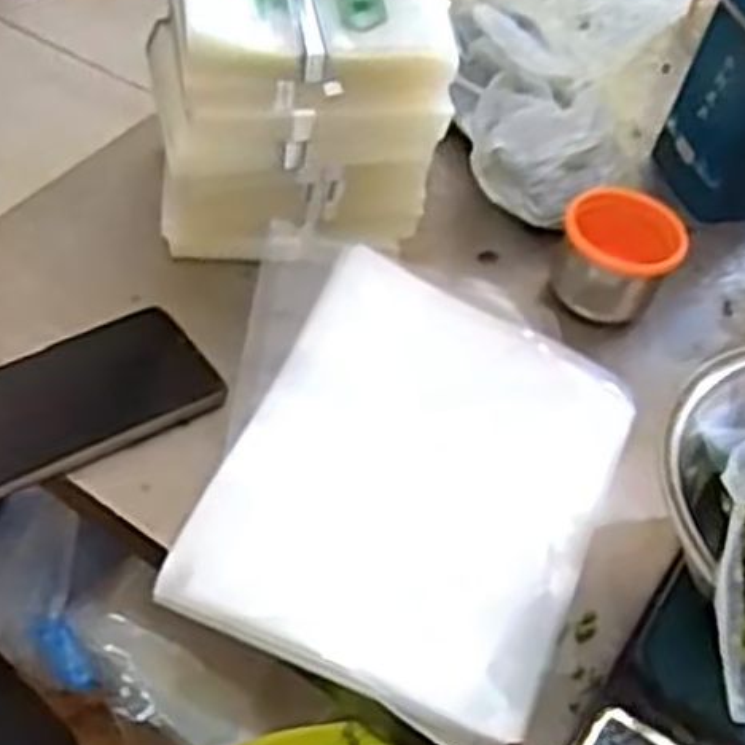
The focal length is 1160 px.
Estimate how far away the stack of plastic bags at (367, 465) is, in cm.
60.8
